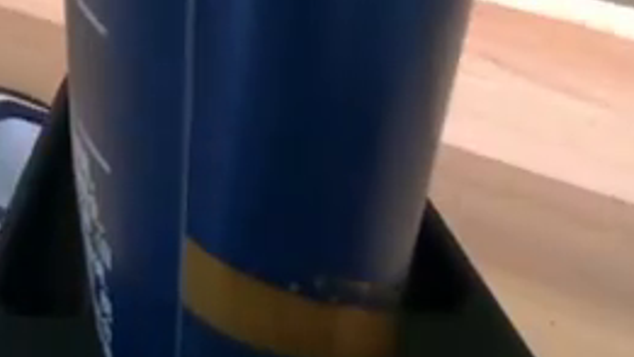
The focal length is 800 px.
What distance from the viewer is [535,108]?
1.909 ft

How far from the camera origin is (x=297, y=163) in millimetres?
58

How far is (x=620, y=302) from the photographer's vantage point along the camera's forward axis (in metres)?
0.519

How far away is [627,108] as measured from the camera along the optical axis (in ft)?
1.870

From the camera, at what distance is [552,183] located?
0.604 m

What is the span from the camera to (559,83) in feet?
1.863

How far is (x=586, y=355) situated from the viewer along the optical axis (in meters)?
0.476

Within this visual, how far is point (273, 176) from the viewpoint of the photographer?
0.058 m
